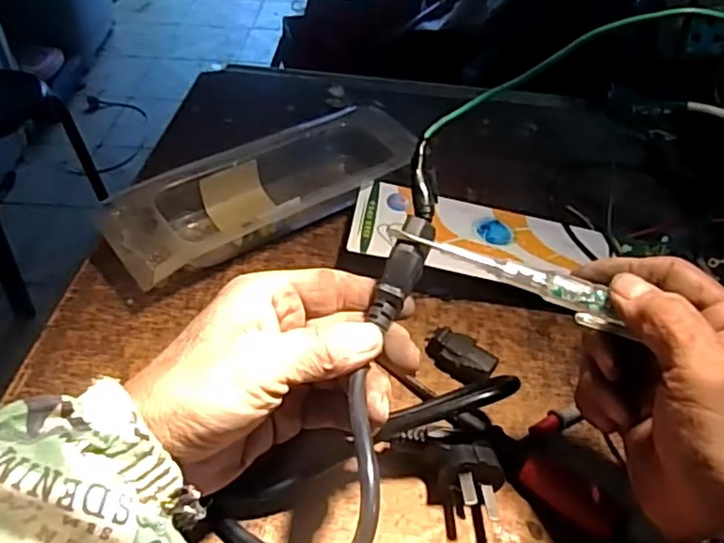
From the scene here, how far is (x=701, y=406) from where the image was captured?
0.250 metres

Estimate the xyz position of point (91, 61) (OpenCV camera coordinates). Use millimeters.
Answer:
(-990, -770, 2373)

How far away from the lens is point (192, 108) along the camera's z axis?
0.617m

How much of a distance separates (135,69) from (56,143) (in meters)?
0.561

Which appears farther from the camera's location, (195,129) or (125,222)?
(195,129)

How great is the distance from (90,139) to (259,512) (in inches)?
79.18

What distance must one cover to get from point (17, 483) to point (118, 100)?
2234 millimetres

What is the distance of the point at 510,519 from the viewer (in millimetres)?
348

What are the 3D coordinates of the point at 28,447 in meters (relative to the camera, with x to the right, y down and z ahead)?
(-0.126, 0.066, 0.244)

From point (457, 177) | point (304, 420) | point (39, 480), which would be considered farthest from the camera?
point (457, 177)

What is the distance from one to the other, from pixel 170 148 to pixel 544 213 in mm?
323

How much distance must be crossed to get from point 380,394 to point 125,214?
0.851 ft

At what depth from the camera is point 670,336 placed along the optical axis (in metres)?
0.263

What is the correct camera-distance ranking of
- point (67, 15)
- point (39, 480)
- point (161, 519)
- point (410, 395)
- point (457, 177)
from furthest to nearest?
1. point (67, 15)
2. point (457, 177)
3. point (410, 395)
4. point (161, 519)
5. point (39, 480)

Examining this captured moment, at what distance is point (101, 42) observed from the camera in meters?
2.473

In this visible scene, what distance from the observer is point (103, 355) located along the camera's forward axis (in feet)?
1.337

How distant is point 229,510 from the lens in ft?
1.108

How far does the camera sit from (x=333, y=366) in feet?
0.943

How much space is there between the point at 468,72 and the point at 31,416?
145.1 centimetres

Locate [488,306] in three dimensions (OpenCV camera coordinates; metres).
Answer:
(0.089, 0.025, 0.457)

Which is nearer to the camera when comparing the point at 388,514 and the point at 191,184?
the point at 388,514

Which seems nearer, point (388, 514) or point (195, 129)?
point (388, 514)

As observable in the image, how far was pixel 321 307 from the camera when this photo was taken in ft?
1.044
